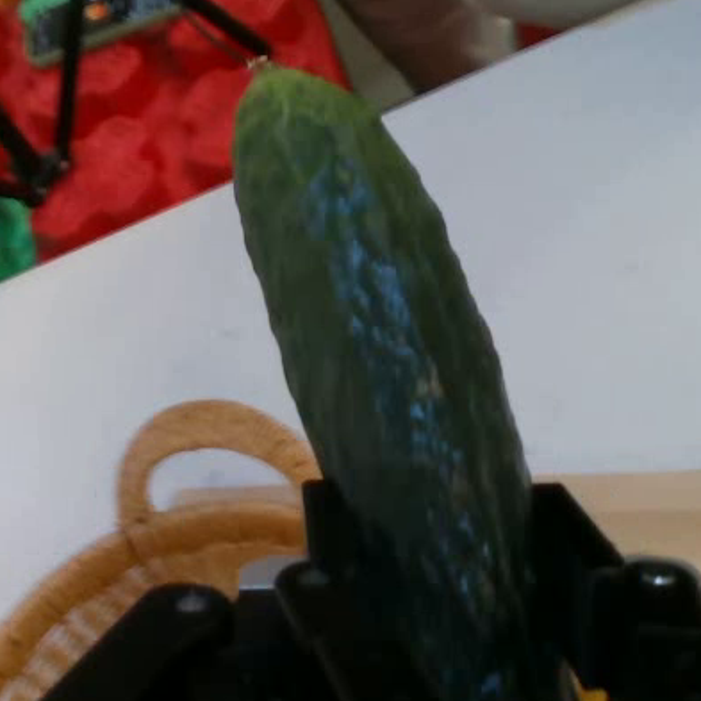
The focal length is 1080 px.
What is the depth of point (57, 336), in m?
0.74
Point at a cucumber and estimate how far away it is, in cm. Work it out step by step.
Pixel: (391, 368)
Edge pixels: (304, 421), (497, 356)
Size in the image = sqrt((497 - 304)^2 + (421 - 356)^2) = 204 px
Real size ≈ 3.2 cm
Distance = focal length * real size / size in the image = 1080 * 3.2 / 204 = 16.9 cm
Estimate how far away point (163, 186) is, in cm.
88.8
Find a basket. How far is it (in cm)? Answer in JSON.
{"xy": [189, 543], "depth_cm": 49.9}
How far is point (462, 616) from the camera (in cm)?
15.5
